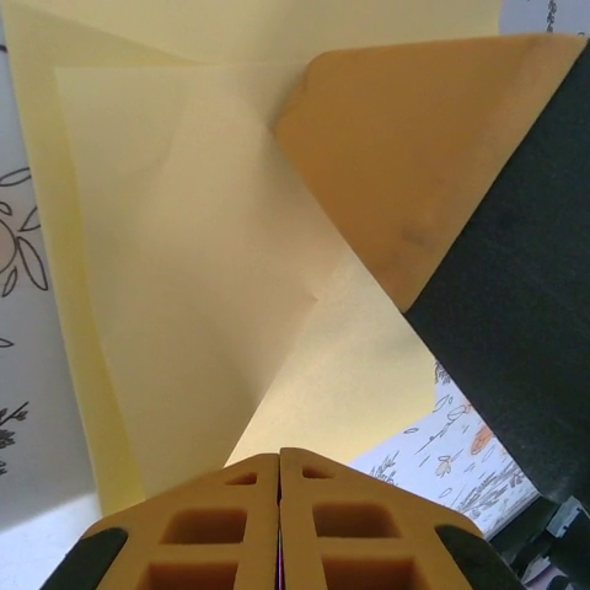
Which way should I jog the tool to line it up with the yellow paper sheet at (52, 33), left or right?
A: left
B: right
A
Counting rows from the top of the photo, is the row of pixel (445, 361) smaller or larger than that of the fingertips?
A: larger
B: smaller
B
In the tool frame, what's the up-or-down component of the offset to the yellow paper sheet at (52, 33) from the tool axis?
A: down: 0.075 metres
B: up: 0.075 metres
B
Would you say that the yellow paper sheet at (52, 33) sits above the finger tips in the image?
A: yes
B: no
A
